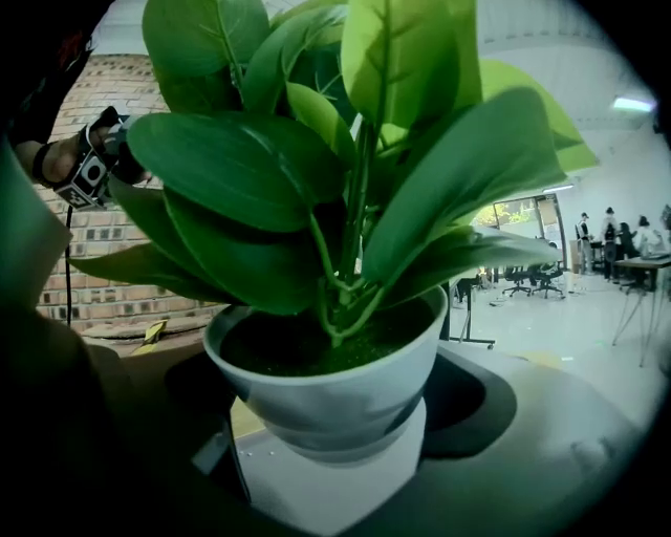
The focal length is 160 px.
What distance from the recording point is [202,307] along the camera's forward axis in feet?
1.836

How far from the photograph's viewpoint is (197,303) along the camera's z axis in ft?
1.800

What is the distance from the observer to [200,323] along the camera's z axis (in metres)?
0.521
